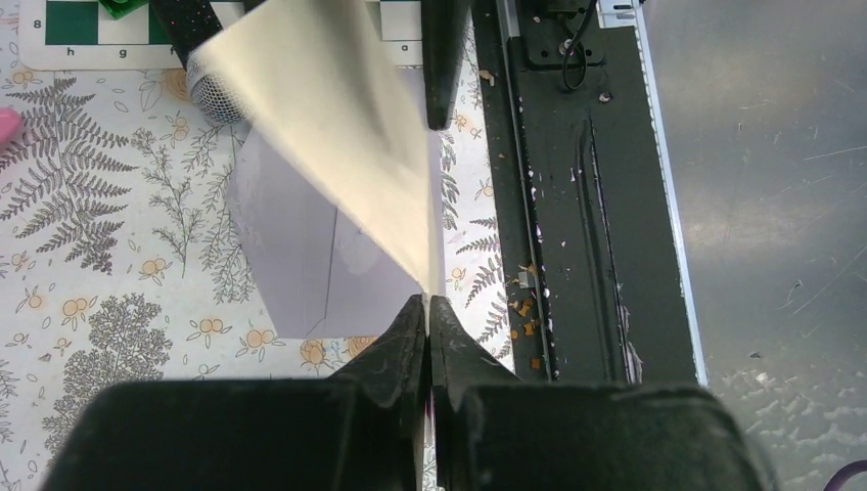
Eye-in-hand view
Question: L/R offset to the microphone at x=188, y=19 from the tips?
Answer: 17.9 cm to the left

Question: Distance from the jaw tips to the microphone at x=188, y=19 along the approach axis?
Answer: ~25.2 cm

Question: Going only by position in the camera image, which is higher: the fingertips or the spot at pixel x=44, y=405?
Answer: the fingertips

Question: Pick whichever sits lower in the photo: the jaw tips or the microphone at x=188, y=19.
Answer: the jaw tips

